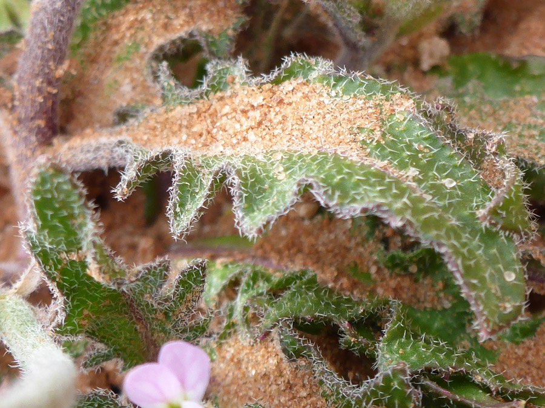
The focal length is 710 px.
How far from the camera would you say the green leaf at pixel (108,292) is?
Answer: 2.4in
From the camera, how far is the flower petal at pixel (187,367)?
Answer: 2.0in
